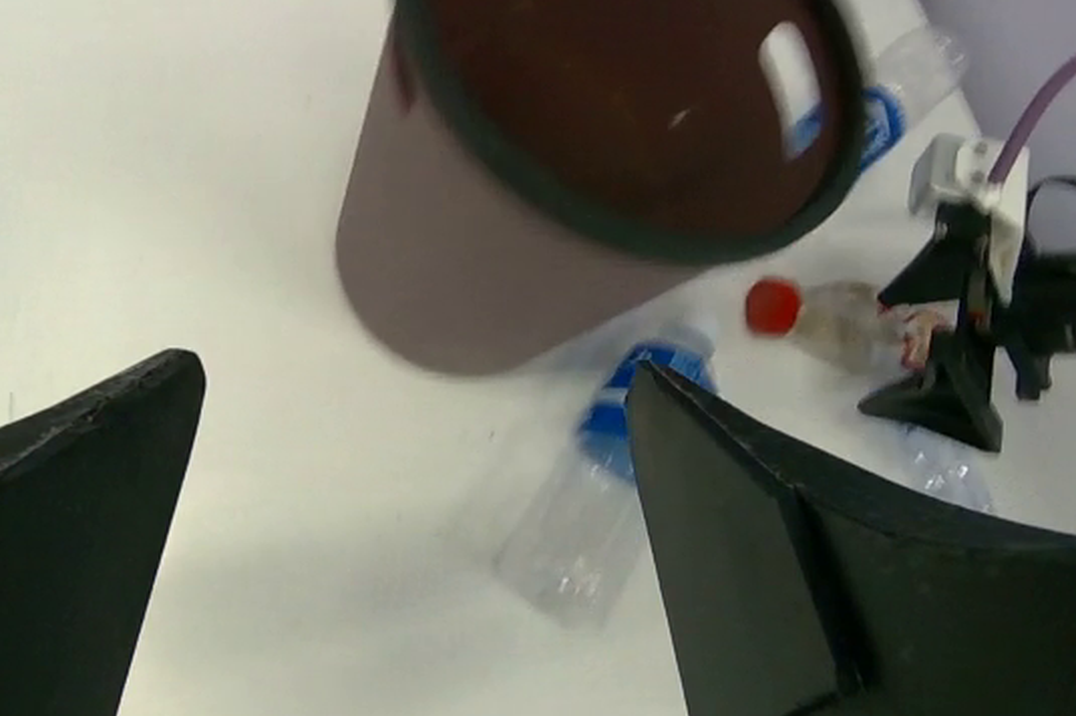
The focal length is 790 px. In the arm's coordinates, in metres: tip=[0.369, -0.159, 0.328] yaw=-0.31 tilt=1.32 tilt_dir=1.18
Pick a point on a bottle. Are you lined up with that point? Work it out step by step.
Bottle: at (574, 550)
Where the gripper would land if it went straight down: (256, 546)
Error right in the image ≈ 0.183 m
Error up in the image ≈ 0.006 m
Image right, in the arm's axes = (cos(yaw), sin(yaw)) = (cos(-0.31), sin(-0.31)) = (0.952, -0.305)
Image up, in the arm's axes = (-sin(yaw), cos(yaw)) = (0.305, 0.952)
Move = error right * image right + error up * image up = 0.183 * (0.952, -0.305) + 0.006 * (0.305, 0.952) = (0.176, -0.050) m
Goal = tip + move = (0.369, -0.159) + (0.176, -0.050) = (0.545, -0.209) m
Distance to move = sqrt(0.176^2 + (-0.050)^2) = 0.183 m
Lined up (within 0.02 m)? 0.183 >= 0.02, so no
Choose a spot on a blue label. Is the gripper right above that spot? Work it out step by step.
Blue label: at (606, 439)
Where the gripper would land if it went straight down: (256, 546)
Error right in the image ≈ 0.186 m
Error up in the image ≈ 0.063 m
Image right, in the arm's axes = (cos(yaw), sin(yaw)) = (cos(-0.31), sin(-0.31)) = (0.952, -0.305)
Image up, in the arm's axes = (-sin(yaw), cos(yaw)) = (0.305, 0.952)
Move = error right * image right + error up * image up = 0.186 * (0.952, -0.305) + 0.063 * (0.305, 0.952) = (0.196, 0.003) m
Goal = tip + move = (0.369, -0.159) + (0.196, 0.003) = (0.565, -0.156) m
Distance to move = sqrt(0.196^2 + 0.003^2) = 0.196 m
Lined up (within 0.02 m)? 0.196 >= 0.02, so no
